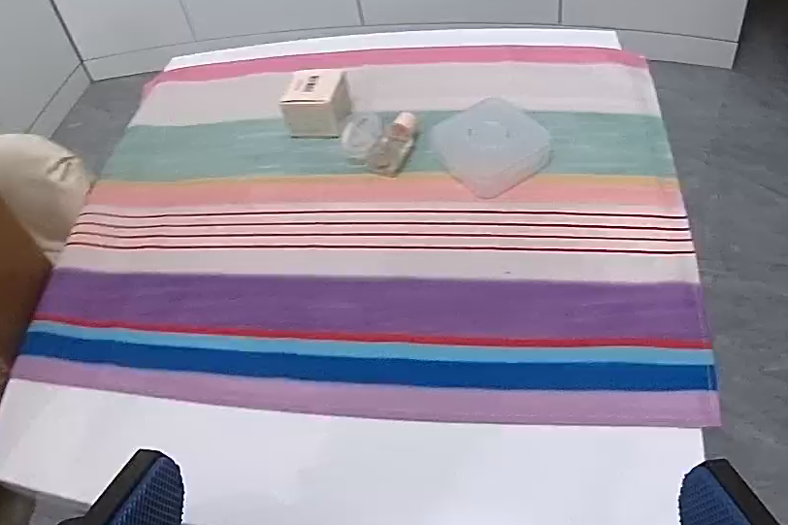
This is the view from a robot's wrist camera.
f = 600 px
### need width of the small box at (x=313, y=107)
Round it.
7 centimeters.

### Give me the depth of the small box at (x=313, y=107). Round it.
52 centimeters.

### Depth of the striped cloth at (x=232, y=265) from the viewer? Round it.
47 centimeters.

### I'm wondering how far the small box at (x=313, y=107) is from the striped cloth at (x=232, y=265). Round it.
16 centimeters.

